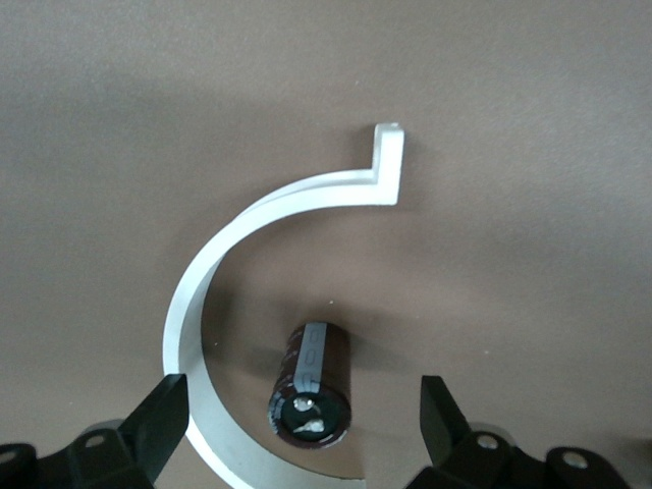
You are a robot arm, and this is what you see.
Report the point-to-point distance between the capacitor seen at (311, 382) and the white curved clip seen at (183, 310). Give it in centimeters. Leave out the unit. 5.5
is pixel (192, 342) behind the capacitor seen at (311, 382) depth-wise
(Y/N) Y
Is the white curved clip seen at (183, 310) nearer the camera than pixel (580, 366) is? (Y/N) Y
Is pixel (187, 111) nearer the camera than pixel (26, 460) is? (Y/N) N
